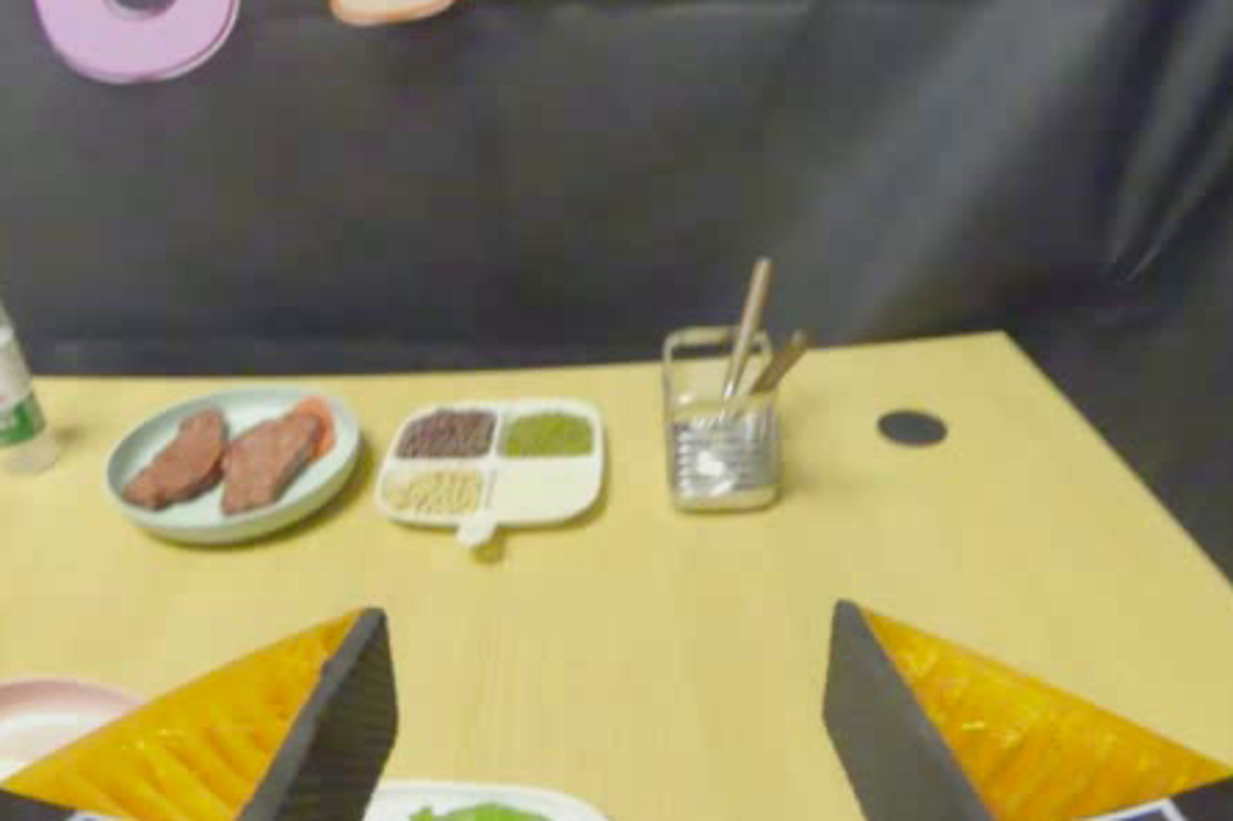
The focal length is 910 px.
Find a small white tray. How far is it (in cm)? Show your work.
Pixel: (540, 485)
Edges: (377, 472), (601, 472)
Span in pixels = 601 - 377 = 224 px
Physical span ≈ 16.3 cm
Distance = focal length · physical span / span in pixels = 910 · 16.3 / 224 = 66.2 cm
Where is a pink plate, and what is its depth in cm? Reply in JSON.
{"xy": [23, 714], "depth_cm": 35.2}
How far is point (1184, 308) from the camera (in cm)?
80.7
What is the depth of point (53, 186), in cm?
82.3
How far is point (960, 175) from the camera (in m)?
0.781
